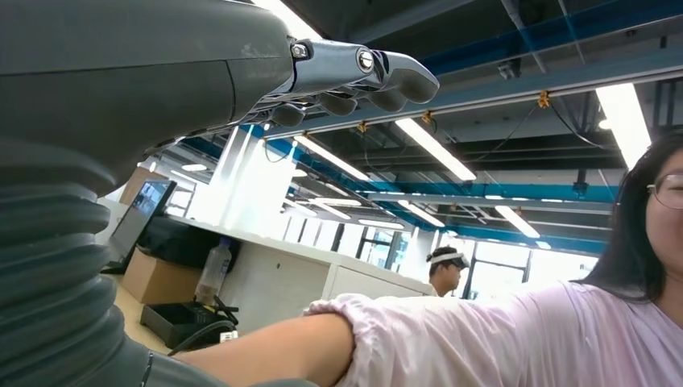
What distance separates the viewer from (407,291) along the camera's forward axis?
518 millimetres
